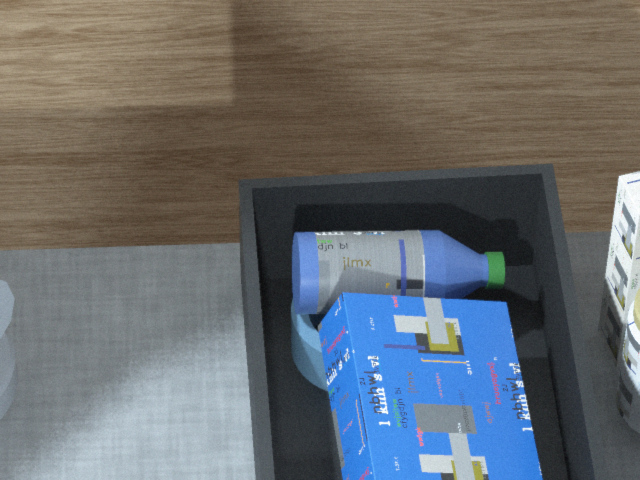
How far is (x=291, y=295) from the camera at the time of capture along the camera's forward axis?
7.466ft

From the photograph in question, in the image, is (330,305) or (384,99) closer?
(330,305)

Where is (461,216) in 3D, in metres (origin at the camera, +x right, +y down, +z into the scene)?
(0.118, -0.020, 2.244)

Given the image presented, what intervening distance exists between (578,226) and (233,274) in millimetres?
632

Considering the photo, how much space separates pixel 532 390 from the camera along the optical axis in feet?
7.256

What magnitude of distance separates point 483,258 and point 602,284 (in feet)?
0.498

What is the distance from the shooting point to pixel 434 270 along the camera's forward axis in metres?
2.156

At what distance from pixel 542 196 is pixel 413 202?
10.7 centimetres

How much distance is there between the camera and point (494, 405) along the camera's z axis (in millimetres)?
2098

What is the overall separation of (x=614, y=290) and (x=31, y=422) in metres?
0.487

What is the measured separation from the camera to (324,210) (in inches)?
87.62

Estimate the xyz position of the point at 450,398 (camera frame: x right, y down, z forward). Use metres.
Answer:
(0.101, 0.123, 2.086)

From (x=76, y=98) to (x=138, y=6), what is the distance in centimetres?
14.0

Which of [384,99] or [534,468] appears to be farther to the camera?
[384,99]

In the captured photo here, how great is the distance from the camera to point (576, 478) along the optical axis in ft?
6.911

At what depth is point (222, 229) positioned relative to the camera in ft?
9.182

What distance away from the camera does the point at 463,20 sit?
2.583 m

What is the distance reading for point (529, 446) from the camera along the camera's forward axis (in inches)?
82.26

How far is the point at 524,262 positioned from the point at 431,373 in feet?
0.780

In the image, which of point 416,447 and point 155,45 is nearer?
point 416,447

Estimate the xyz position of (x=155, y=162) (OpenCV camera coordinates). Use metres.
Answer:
(-0.166, -0.078, 2.715)
